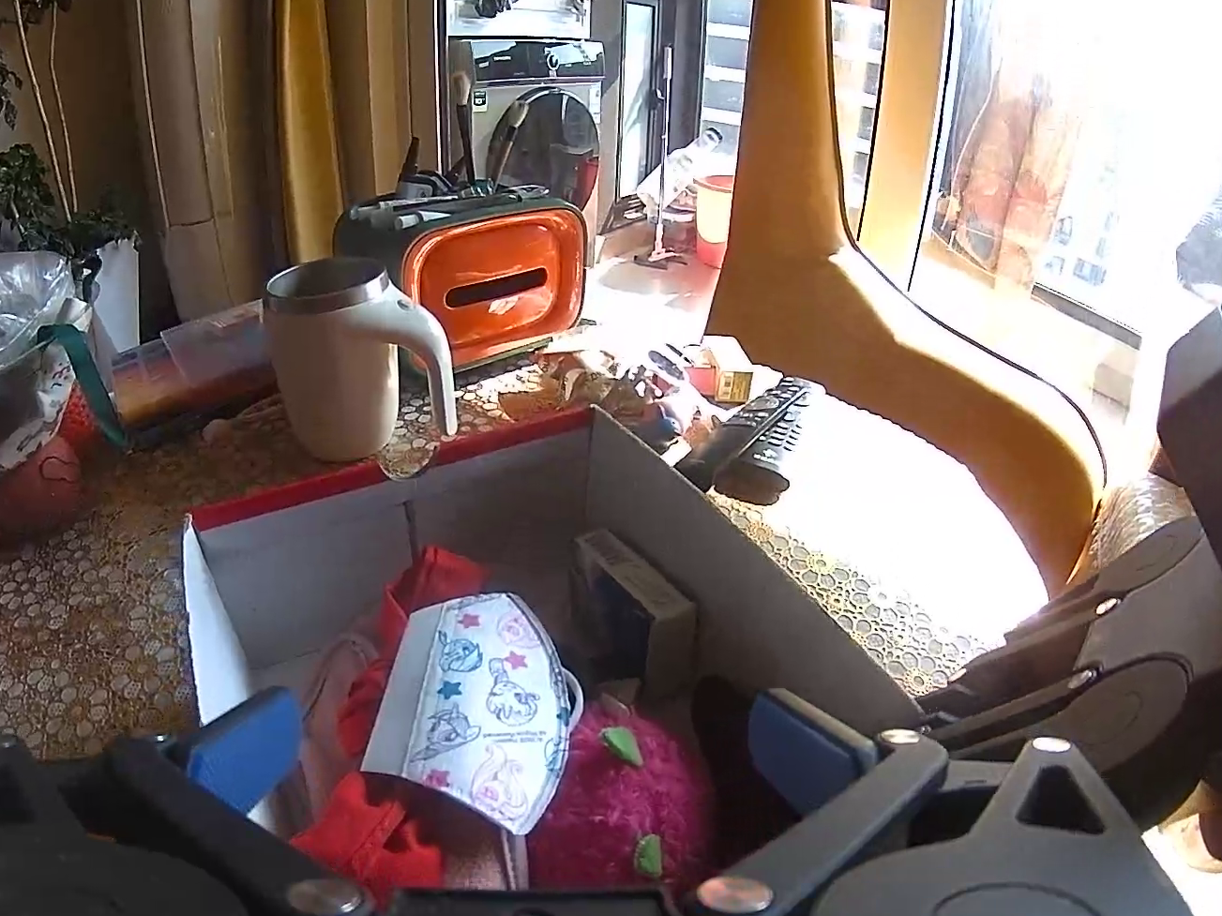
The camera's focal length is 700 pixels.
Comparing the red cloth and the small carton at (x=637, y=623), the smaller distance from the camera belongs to the red cloth.
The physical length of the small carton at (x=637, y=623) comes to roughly 0.076 m.
